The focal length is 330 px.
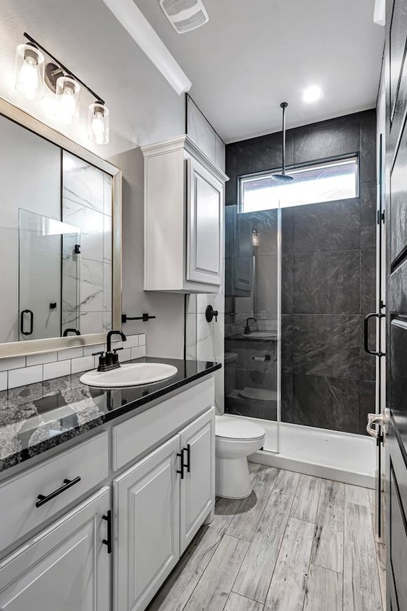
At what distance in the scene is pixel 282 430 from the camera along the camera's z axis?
3.05 metres

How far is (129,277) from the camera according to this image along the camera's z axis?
1.97m

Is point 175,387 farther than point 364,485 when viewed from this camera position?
No

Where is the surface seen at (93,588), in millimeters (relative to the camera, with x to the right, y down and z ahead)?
(-326, 837, 991)

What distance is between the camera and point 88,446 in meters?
0.98

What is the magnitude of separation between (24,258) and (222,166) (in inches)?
102

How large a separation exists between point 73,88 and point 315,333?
2.57m

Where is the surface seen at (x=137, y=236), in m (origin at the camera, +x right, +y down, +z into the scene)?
(-0.40, -0.42, 2.03)

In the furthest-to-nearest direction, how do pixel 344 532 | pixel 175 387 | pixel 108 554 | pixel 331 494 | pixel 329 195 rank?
1. pixel 329 195
2. pixel 331 494
3. pixel 344 532
4. pixel 175 387
5. pixel 108 554

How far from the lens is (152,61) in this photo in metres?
2.15

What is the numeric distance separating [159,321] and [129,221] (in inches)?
27.0

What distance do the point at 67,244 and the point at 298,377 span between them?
242 centimetres

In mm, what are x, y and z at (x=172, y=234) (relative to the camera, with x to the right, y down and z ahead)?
(-185, -421, 1980)

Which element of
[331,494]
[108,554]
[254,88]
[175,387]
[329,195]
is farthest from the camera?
[329,195]

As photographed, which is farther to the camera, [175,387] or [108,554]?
[175,387]

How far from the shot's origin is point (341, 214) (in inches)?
116

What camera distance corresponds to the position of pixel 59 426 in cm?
91

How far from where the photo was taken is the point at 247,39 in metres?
2.11

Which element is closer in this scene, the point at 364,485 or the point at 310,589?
the point at 310,589

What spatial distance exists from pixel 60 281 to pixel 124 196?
2.36 ft

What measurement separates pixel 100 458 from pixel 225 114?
2934mm

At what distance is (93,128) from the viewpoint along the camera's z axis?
5.42 ft

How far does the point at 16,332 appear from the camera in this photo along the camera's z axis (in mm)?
1290
